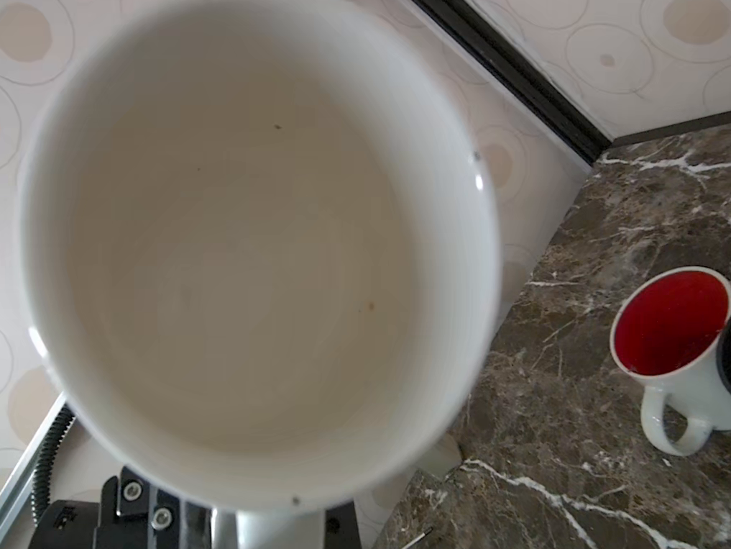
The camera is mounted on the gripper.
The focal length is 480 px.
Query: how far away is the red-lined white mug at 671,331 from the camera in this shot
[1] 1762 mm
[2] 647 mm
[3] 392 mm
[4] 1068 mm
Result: [3] 392 mm
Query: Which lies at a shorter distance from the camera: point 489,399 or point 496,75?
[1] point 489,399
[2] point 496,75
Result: [1] point 489,399
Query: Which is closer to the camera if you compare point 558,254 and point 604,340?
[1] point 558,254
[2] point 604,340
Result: [2] point 604,340
